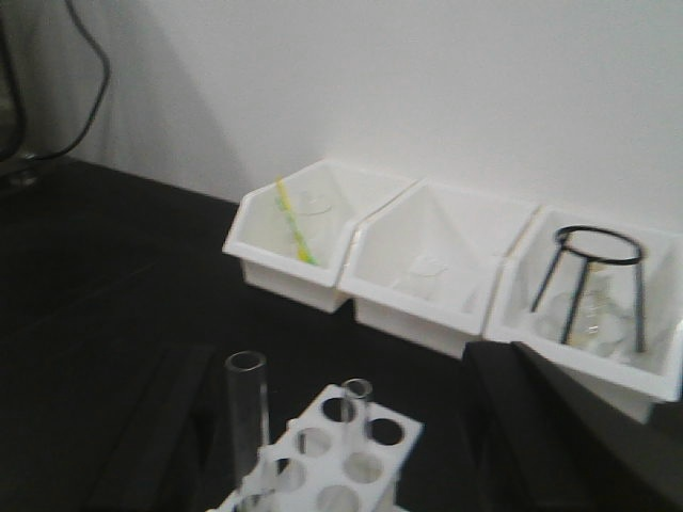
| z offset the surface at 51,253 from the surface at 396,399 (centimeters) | 23.2 |
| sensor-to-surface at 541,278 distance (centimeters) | 61.7 |
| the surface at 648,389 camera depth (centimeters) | 44.0 |
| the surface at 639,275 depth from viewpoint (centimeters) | 54.5 |
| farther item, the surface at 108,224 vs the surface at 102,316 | surface at 108,224 |
